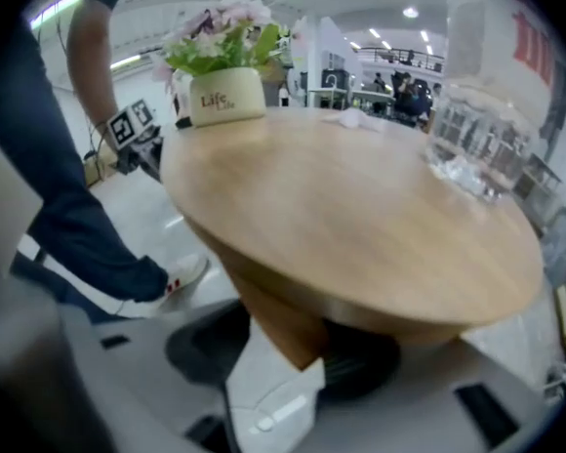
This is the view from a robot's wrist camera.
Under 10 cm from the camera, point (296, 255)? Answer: yes
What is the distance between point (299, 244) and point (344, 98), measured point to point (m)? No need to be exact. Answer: It's about 3.94 m.
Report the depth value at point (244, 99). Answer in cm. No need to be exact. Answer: Looks like 17 cm.
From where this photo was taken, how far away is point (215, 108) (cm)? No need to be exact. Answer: Maybe 17 cm.
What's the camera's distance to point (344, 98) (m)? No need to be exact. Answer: The camera is 2.47 m from point (344, 98).
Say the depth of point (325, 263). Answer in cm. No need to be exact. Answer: About 6 cm from the camera.
